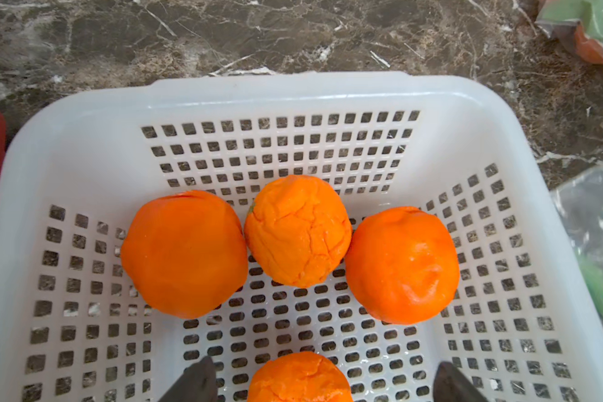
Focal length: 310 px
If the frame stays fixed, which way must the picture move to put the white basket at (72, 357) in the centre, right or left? right
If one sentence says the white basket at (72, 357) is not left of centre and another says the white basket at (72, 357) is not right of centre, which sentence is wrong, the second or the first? the first
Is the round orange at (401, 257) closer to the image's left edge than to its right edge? no
